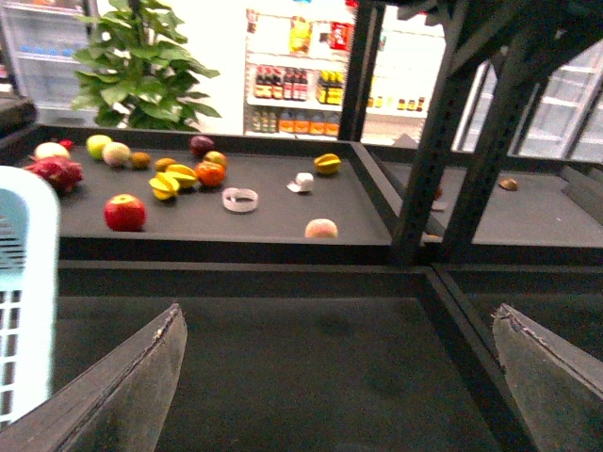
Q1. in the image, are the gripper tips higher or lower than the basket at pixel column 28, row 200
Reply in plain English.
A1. In the image, the gripper tips appear lower than the basket at pixel column 28, row 200.

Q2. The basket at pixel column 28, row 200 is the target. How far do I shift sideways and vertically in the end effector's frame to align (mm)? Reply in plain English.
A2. The in-plane displacement from the gripper axis to the basket at pixel column 28, row 200 amounts to 201 millimeters to the left and 43 millimeters down.

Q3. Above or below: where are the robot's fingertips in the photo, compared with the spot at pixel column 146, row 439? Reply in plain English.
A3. In the photo, the robot's fingertips are above the spot at pixel column 146, row 439.

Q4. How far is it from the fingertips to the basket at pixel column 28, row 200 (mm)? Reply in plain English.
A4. From the fingertips, the distance to the basket at pixel column 28, row 200 comes to 261 millimeters.

